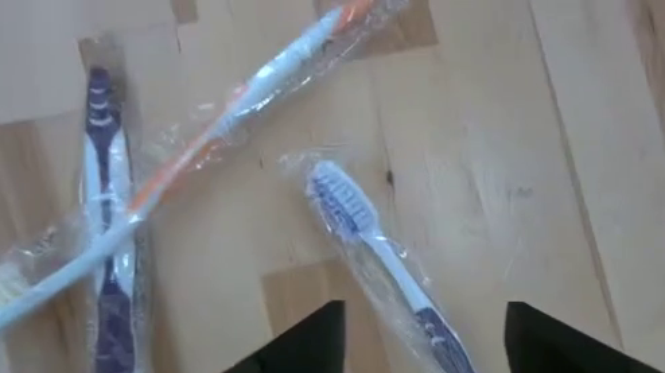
**If x-coordinates increased from the right edge toward the left edge, would the purple brush at pixel column 116, row 323 have a higher x-coordinate than the orange brush at pixel column 245, row 93?**
yes

**Is it true that the purple brush at pixel column 116, row 323 is anywhere but the left half of the image?**
no

**Suppose a coordinate system puts the orange brush at pixel column 245, row 93 at a lower x than the blue-handled toothbrush at pixel column 448, row 349. Toward which image side, left or right, does x increase?**
right

**Turning the image 90 degrees clockwise, in which half would the blue-handled toothbrush at pixel column 448, row 349 land, top or bottom?**
bottom

